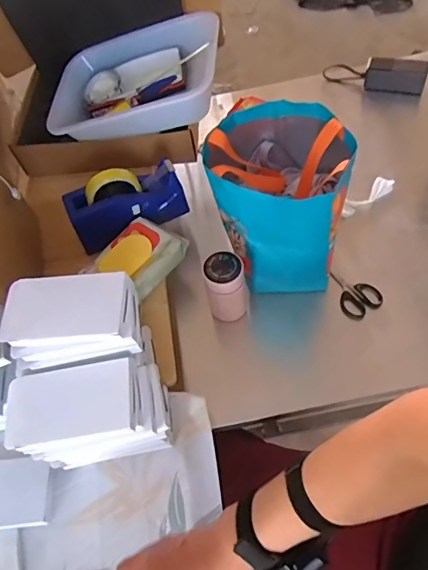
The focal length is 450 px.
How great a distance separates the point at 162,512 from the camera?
23.47 inches

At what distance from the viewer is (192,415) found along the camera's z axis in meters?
0.650

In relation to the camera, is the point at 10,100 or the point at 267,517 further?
the point at 10,100

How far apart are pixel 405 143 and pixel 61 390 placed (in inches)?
33.15

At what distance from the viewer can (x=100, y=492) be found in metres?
0.600

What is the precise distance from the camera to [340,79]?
1107mm

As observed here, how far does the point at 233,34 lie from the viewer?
203.8 centimetres

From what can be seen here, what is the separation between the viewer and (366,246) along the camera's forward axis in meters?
0.823

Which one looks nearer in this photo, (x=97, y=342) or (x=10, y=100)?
(x=97, y=342)

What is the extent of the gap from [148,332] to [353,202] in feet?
1.566

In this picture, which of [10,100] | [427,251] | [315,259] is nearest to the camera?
[315,259]

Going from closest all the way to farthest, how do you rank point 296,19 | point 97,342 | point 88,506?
point 97,342 < point 88,506 < point 296,19

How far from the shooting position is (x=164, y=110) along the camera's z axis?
82.0 cm

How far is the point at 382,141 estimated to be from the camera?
0.969 m

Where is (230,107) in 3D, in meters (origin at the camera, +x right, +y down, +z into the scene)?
(0.040, -0.432, 1.094)

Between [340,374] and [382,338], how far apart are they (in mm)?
100

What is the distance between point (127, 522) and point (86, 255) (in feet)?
1.471

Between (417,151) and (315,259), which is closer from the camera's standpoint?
(315,259)

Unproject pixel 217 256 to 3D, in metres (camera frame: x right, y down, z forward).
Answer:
(0.005, -0.044, 0.696)

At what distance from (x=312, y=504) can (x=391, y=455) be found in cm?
8.7

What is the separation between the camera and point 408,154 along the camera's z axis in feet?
3.087

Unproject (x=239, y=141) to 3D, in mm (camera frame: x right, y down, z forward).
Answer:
(43, -244, 764)

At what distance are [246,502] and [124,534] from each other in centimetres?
21.8
